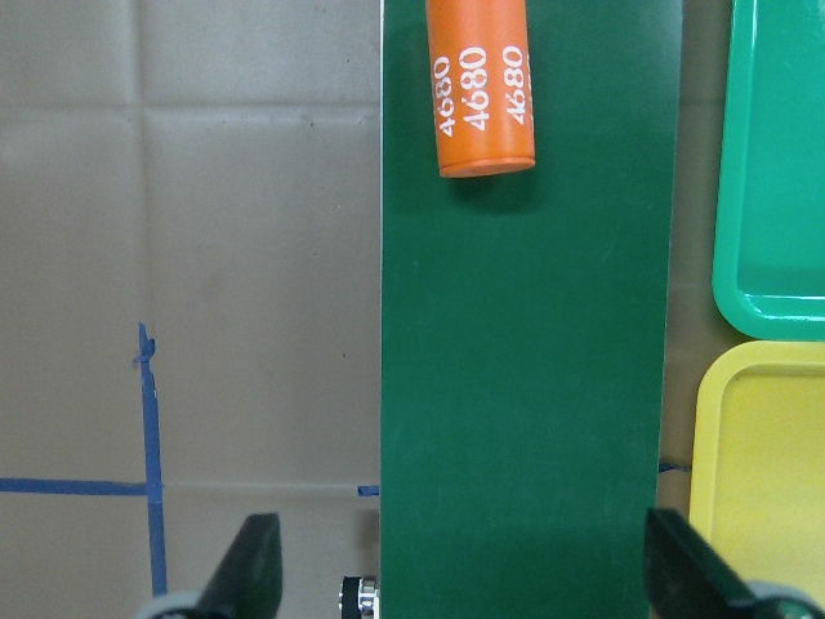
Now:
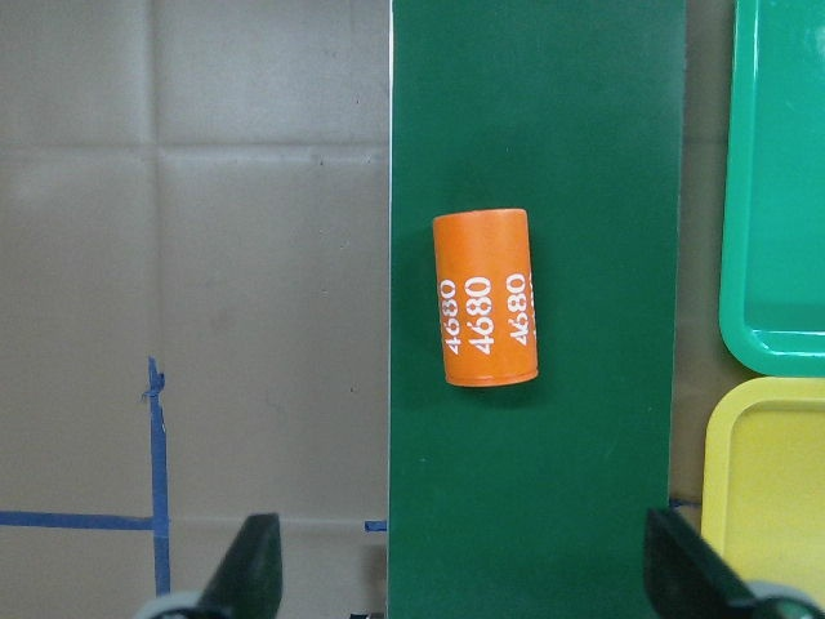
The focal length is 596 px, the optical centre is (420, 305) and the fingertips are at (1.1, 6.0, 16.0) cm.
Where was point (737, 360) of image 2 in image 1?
[729, 323]
